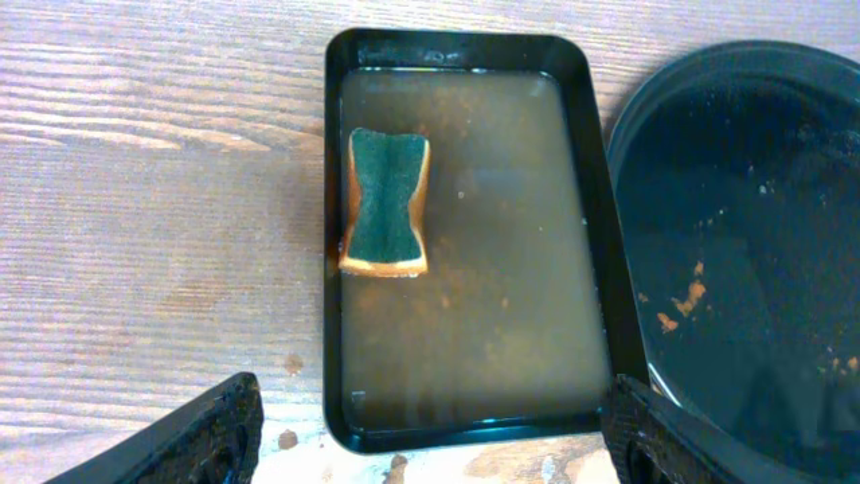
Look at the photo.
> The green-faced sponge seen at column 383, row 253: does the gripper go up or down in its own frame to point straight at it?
down
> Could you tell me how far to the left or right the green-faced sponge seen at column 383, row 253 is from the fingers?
left by 0.030m
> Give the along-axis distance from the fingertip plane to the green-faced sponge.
0.161m
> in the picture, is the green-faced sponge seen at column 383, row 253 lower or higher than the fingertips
higher
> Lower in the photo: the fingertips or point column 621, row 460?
point column 621, row 460
